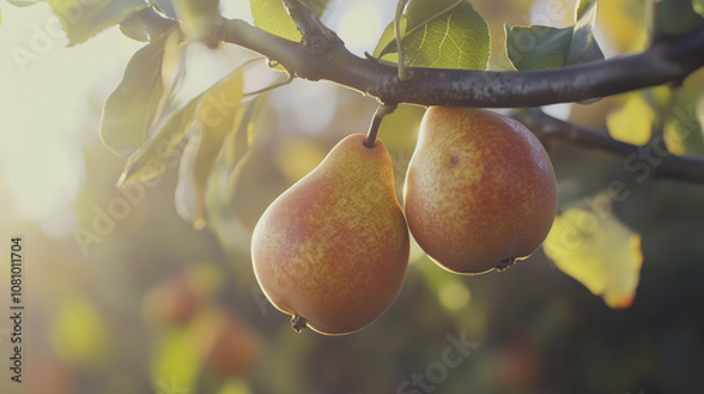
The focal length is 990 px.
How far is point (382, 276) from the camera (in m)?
0.412
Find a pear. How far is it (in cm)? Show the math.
Pixel: (335, 242)
Edges: (307, 325), (363, 135)
Size in the image = √((363 − 307)² + (325 − 135)²) = 198 px
Actual size ≈ 8.4 cm
Depth = focal length × actual size / size in the image = 990 × 8.4 / 198 = 42.0 cm
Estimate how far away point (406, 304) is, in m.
0.741
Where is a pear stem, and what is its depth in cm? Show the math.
Pixel: (378, 124)
Edges: (366, 147), (390, 104)
Size in the image = √((390 − 366)² + (147 − 104)²) = 49 px
Actual size ≈ 2.0 cm
Depth = focal length × actual size / size in the image = 990 × 2.0 / 49 = 40.4 cm
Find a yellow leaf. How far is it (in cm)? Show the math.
Pixel: (597, 253)
Edges: (556, 218), (635, 289)
Size in the image = √((635 − 556)² + (289 − 218)²) = 106 px
Actual size ≈ 5.9 cm
Depth = focal length × actual size / size in the image = 990 × 5.9 / 106 = 55.1 cm
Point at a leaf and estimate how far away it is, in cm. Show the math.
Pixel: (207, 145)
Edges: (185, 218), (235, 69)
Size in the image = √((235 − 185)² + (218 − 69)²) = 157 px
Actual size ≈ 8.1 cm
Depth = focal length × actual size / size in the image = 990 × 8.1 / 157 = 51.1 cm
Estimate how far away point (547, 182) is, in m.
0.410
